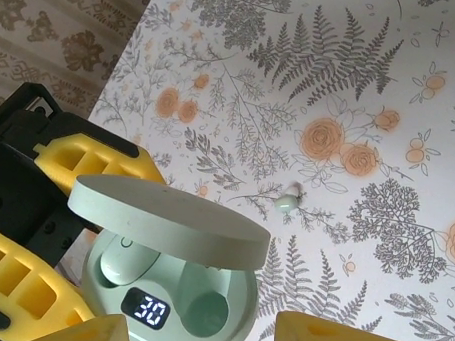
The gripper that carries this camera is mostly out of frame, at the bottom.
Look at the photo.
### Camera view: the earbud at 126,259 left or right of the gripper?
left

### Is the gripper's aim off the display by no more than 2 in?
Yes.

### what's the side-to-side gap from the fingers to the case lid
Measure in inches. Just the number. Count right as positive.
-0.3

### How far forward, along the gripper's axis, is the display from the tips of the jaws in inches? Just the number.
0.8

### Estimate how much forward motion is left before the fingertips draw level with the case lid. Measure in inches. Just the number.
0.5

### Along the line the hand is pointing, how far ahead of the fingertips does the earbud at 126,259 lie in inches? Just the number.
1.2

